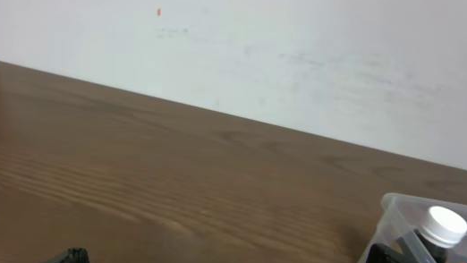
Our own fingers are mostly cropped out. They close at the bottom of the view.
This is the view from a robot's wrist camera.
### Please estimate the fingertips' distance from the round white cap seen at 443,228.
I estimate 0.229m.

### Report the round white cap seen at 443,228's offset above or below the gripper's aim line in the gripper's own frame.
You'd move 0.082m down.

